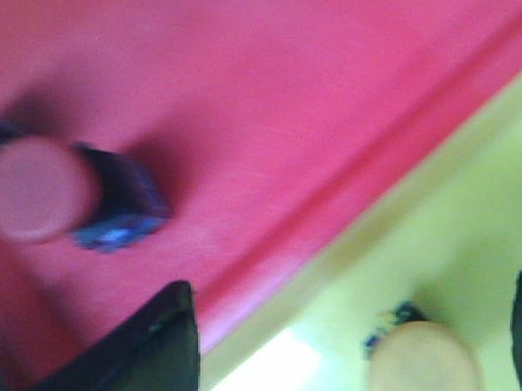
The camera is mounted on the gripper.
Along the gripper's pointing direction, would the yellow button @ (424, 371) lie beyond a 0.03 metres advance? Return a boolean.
true
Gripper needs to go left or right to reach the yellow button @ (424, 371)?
right
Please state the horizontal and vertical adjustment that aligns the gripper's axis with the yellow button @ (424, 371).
0.020 metres right and 0.059 metres down
